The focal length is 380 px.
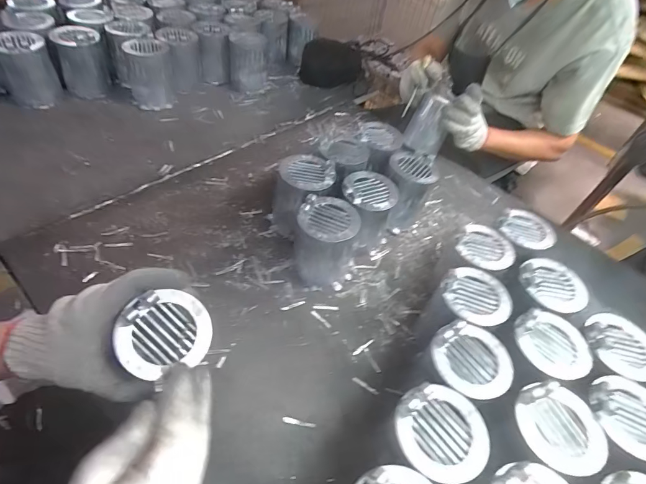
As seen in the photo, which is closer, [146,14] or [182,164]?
[182,164]

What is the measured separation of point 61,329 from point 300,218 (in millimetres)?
294

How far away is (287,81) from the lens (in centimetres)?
103.6

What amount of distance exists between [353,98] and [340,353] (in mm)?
712

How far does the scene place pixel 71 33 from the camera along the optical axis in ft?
2.429

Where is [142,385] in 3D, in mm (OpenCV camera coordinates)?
(-171, 136, 362)

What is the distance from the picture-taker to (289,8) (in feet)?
3.515

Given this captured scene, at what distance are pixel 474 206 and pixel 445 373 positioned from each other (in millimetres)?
444

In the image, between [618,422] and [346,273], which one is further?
[346,273]

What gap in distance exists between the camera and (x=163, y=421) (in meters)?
0.295

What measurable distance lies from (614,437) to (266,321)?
0.415 metres

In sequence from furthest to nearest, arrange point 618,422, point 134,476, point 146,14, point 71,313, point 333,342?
point 146,14 → point 333,342 → point 618,422 → point 71,313 → point 134,476

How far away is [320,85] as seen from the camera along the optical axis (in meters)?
1.024

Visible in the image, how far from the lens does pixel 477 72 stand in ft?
3.150

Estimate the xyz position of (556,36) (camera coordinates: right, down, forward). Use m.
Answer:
(0.471, -0.416, 0.771)

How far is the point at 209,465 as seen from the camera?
408 mm

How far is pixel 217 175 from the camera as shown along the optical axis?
723mm

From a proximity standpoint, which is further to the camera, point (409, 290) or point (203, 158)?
point (203, 158)

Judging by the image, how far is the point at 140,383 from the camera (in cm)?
36.2

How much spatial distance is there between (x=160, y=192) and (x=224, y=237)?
5.95 inches

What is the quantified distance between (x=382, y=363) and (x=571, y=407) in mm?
214

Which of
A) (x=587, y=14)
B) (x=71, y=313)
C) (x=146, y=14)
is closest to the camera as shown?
(x=71, y=313)

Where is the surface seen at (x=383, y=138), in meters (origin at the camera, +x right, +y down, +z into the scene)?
(0.110, -0.187, 0.691)
